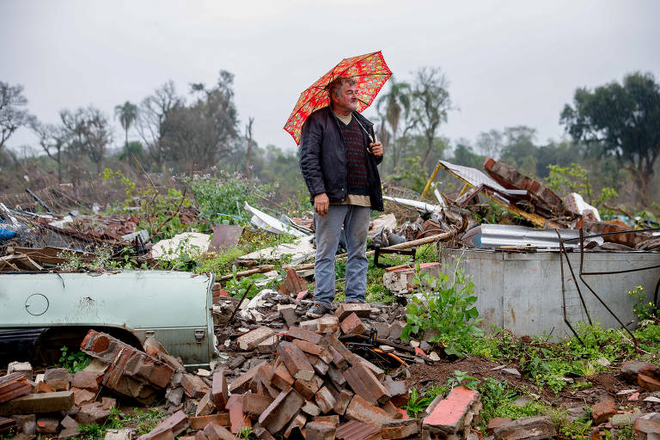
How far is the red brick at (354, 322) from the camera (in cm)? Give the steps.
Endpoints: (340, 327), (365, 327)
True size ≈ 19.8 cm
Apparent size = 365 - 340 = 25 px
Focal length ≈ 470 px
Distance from the camera = focal length · true size / apparent size = 470 · 19.8 / 25 = 372.2 cm
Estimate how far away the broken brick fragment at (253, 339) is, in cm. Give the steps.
Endpoints: (238, 348), (273, 329)
True size ≈ 32.5 cm
Apparent size = √((273 - 238)² + (348 - 329)²) = 40 px
Distance from the camera = focal length · true size / apparent size = 470 · 32.5 / 40 = 381.9 cm
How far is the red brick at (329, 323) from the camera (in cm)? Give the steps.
Endpoints: (316, 324), (338, 324)
True size ≈ 16.7 cm
Apparent size = 338 - 316 = 22 px
Distance from the camera = focal length · true size / apparent size = 470 · 16.7 / 22 = 356.8 cm
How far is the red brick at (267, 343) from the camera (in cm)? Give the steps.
Endpoints: (258, 351), (279, 339)
True size ≈ 18.7 cm
Apparent size = √((279 - 258)² + (351 - 339)²) = 24 px
Distance from the camera = focal length · true size / apparent size = 470 · 18.7 / 24 = 366.2 cm
